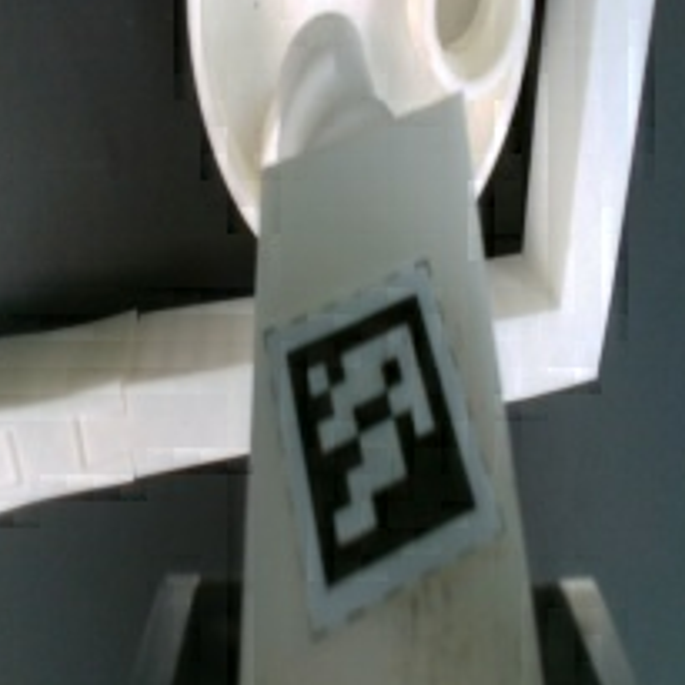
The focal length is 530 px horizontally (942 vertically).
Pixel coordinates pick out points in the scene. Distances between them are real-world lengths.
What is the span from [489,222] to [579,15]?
0.180ft

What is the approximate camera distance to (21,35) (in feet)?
0.543

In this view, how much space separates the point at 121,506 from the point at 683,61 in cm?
24.5

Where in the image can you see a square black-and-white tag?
[379,436]

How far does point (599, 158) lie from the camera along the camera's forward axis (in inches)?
6.99

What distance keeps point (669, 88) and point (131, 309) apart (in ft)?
0.699

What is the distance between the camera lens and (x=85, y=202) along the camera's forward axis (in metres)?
0.182

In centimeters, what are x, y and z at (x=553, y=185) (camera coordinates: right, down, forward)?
(7.6, -3.2, 19.2)

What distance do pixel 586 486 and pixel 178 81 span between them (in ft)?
0.697

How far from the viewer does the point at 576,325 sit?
19.5cm

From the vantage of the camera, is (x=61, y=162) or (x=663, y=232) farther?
(x=663, y=232)

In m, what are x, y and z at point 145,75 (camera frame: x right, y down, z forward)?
(-0.065, -0.050, 0.175)

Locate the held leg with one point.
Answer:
(362, 302)

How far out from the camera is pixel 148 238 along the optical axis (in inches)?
7.45

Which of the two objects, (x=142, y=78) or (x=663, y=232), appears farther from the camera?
(x=663, y=232)

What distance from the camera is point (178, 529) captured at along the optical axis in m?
0.226

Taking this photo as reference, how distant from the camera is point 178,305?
19.8 centimetres

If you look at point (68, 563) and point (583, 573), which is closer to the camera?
point (68, 563)

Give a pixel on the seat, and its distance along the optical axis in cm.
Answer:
(245, 35), 16.8 cm

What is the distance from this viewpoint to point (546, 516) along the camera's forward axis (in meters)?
0.261
